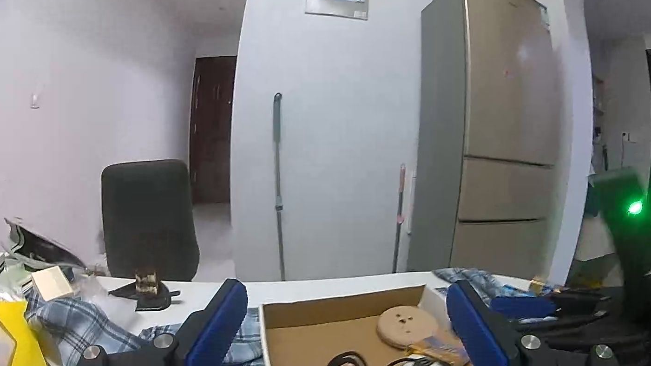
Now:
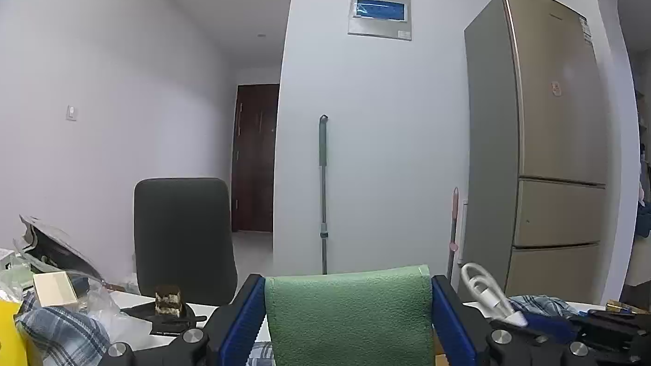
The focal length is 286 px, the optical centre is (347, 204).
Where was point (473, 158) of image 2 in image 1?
[423, 135]
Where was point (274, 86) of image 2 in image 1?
[232, 58]
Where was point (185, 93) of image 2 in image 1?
[144, 70]
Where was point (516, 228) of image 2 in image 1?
[460, 203]
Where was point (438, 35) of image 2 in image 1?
[395, 16]
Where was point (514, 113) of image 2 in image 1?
[462, 95]
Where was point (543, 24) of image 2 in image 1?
[500, 12]
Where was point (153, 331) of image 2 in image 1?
[137, 308]
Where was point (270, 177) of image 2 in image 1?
[227, 149]
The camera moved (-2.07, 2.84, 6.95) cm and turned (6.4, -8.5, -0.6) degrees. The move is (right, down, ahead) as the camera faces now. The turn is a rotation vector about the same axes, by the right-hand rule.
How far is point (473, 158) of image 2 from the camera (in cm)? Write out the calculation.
Match in image 1: (423, 135)
Lens distortion: too large to triangulate
Depth ≈ 127.2 cm
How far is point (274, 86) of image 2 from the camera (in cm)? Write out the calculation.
Match in image 1: (232, 58)
Lens distortion: too large to triangulate
Depth ≈ 372.4 cm
